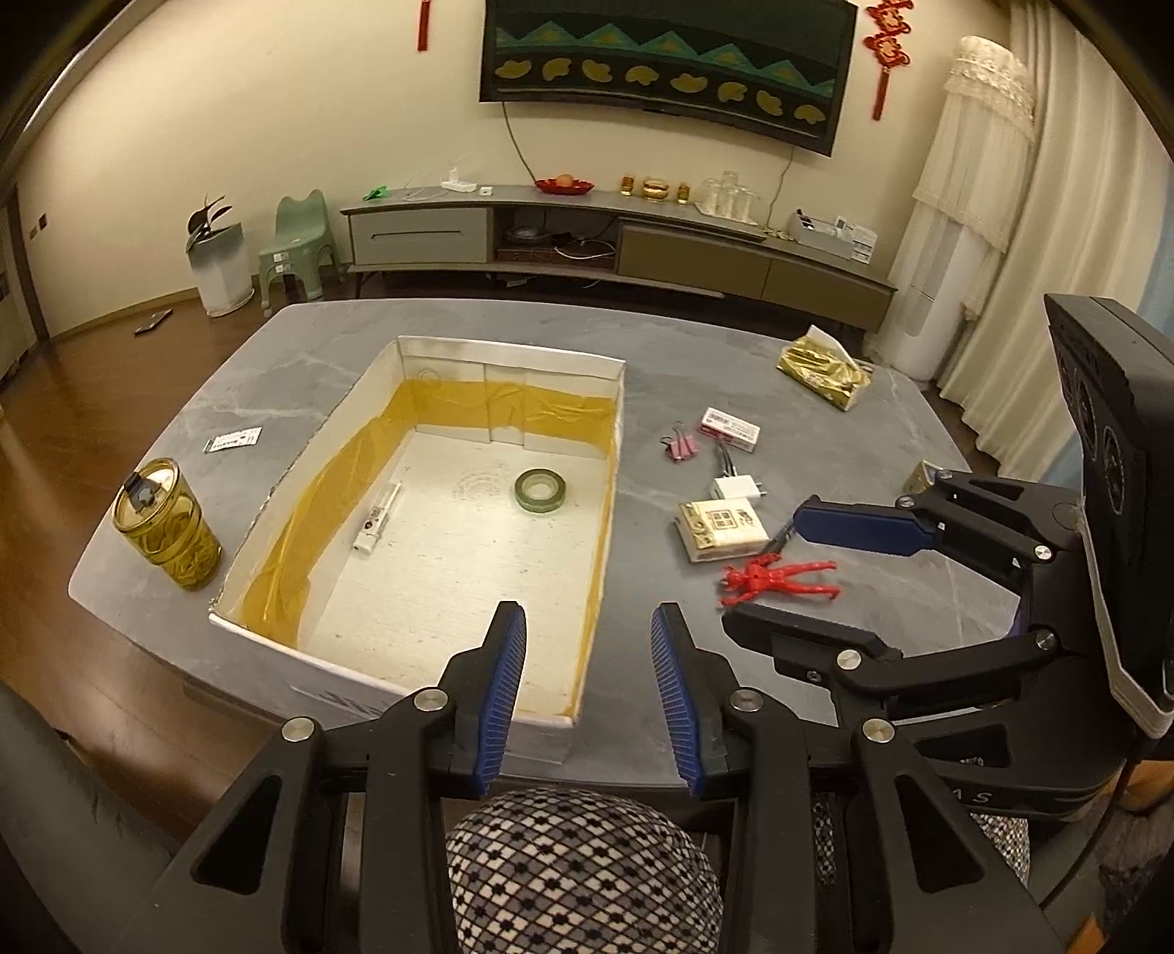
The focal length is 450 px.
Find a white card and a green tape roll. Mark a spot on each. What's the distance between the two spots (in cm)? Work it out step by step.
White card: at (233, 441), depth ≈ 44.7 cm
Green tape roll: at (541, 490), depth ≈ 43.3 cm
Difference in the image plane ≈ 41.6 cm
Depth difference = 44.7 − 43.3 = 1.4 cm
Distance = √(difference in the image plane² + depth difference²) = √(41.6² + 1.4²) = 41.6 cm
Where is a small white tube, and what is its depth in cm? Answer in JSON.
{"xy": [376, 518], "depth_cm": 38.2}
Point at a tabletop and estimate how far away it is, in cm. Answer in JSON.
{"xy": [866, 441], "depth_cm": 55.6}
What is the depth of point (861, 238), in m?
1.50
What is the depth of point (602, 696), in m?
0.31
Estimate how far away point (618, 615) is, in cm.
35.7
